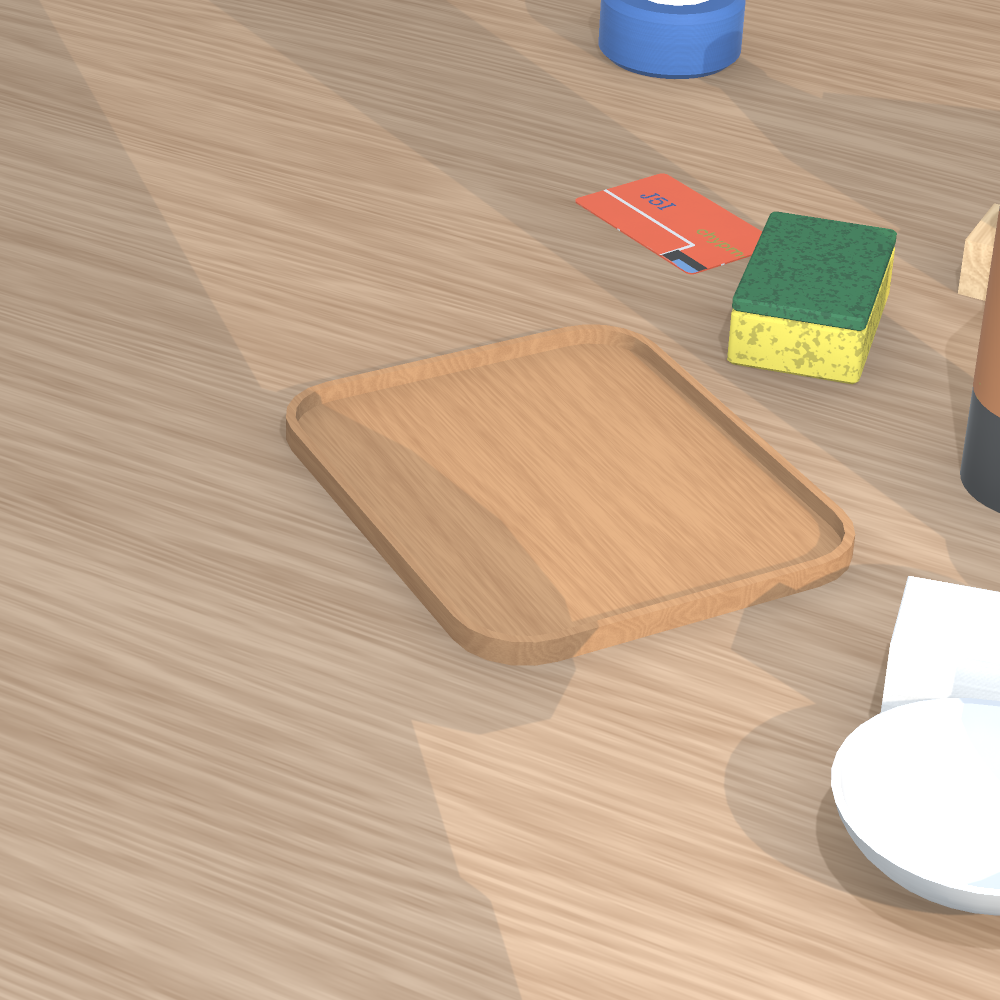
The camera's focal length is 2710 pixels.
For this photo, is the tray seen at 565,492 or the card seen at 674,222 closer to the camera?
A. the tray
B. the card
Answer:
A
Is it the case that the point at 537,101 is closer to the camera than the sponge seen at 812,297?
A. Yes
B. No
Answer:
B
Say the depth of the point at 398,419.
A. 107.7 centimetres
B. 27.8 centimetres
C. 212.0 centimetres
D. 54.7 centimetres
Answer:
A
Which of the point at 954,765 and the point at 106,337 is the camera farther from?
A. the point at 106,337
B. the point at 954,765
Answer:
A
